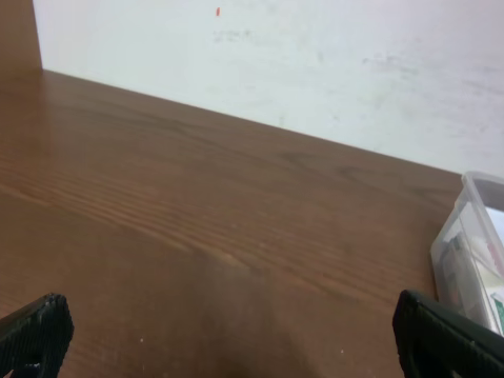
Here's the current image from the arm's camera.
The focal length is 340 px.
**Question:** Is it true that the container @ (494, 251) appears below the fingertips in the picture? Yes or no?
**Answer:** no

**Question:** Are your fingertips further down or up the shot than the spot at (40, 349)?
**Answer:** up

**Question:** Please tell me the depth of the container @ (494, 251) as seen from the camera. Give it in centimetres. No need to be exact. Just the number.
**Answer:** 25

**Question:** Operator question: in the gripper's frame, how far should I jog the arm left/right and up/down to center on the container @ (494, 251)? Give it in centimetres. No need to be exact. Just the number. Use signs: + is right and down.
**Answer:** (20, 8)

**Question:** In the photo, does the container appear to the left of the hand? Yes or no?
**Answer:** no

